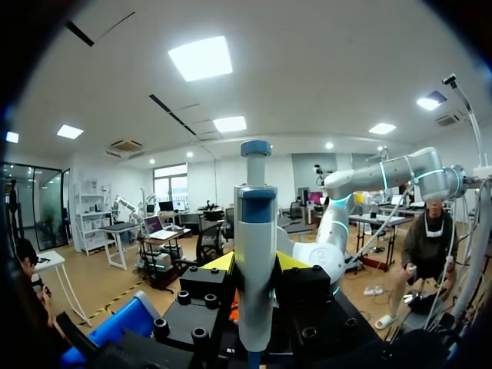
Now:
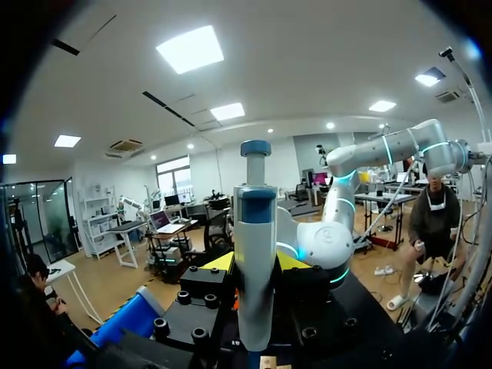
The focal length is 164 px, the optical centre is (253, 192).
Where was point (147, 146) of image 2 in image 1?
[147, 149]
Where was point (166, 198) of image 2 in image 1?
[160, 204]
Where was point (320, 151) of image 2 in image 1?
[318, 171]
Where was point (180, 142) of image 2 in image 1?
[180, 149]
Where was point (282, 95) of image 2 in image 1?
[285, 113]
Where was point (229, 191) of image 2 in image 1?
[224, 202]
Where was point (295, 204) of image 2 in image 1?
[289, 222]
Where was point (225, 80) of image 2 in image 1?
[231, 92]
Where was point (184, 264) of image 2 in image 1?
[174, 271]
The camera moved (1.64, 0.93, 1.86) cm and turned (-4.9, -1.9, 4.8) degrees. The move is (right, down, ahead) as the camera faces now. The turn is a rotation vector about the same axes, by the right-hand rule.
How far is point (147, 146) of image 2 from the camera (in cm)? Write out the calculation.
In image 1: (147, 149)
Lens distortion: too large to triangulate
Estimated depth: about 364.3 cm
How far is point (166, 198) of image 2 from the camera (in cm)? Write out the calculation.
In image 1: (160, 204)
Lens distortion: too large to triangulate
Estimated depth: about 544.5 cm
